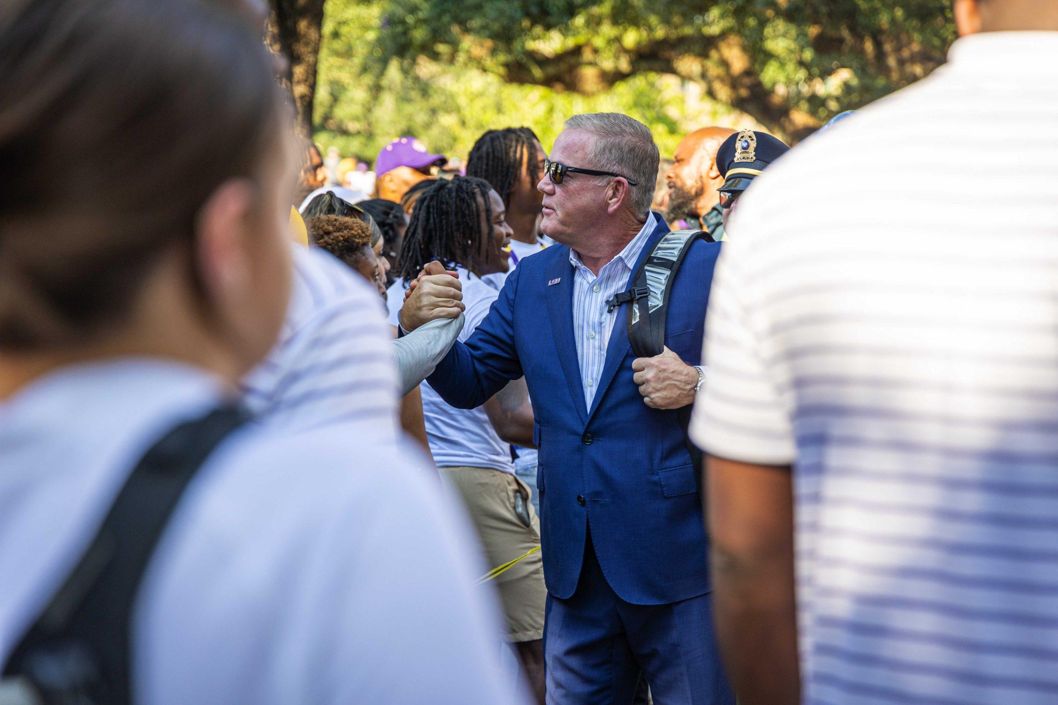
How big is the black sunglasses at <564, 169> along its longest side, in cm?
I make the black sunglasses at <564, 169> about 18.5cm.
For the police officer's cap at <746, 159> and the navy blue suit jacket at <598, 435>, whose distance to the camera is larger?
The police officer's cap, it's more distant.
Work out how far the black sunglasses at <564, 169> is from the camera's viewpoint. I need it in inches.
Approximately 114.2in.
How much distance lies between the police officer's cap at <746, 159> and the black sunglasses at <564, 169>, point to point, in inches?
Approximately 21.3in.
